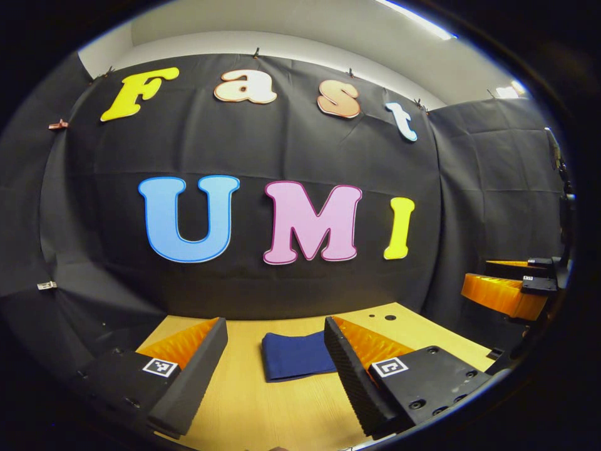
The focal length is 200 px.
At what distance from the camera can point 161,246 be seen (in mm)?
550

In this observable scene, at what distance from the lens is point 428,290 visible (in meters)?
0.951

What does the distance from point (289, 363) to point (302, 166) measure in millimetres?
733

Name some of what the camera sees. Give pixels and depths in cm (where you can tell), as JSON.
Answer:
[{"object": "wooden table", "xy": [277, 413]}, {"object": "dark blue jeans", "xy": [295, 356], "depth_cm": 50.1}]

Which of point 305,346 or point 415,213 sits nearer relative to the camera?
point 305,346

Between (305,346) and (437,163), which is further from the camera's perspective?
(437,163)

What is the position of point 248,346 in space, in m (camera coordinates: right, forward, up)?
(-0.165, 0.554, -0.474)

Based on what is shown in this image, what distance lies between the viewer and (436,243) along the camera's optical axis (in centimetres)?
91.2

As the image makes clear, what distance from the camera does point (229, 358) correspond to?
1.543 ft

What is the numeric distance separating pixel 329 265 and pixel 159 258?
2.063 ft

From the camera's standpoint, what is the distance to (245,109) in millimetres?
636

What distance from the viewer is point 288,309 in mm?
756

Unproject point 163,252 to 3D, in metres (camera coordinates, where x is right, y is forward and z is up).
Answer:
(-0.457, 0.552, -0.104)

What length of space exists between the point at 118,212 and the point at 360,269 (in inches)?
38.52

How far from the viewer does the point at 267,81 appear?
65.3 centimetres

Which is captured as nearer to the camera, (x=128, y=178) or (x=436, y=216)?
(x=128, y=178)

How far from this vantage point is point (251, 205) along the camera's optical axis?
25.31 inches

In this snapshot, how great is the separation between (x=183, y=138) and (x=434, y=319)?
1.566 m
